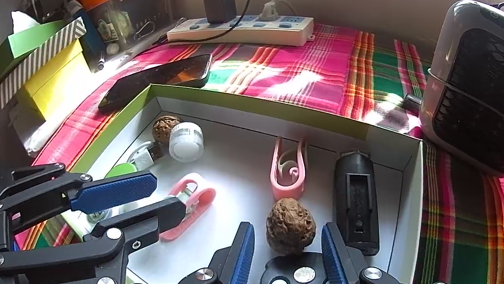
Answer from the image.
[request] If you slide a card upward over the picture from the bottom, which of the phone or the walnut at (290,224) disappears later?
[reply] the phone
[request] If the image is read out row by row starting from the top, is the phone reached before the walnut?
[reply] yes
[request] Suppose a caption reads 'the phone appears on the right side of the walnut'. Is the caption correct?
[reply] no
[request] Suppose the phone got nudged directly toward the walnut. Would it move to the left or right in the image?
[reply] right
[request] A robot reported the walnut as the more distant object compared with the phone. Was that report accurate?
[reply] no
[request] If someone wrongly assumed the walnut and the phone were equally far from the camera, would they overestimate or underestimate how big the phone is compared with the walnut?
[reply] underestimate
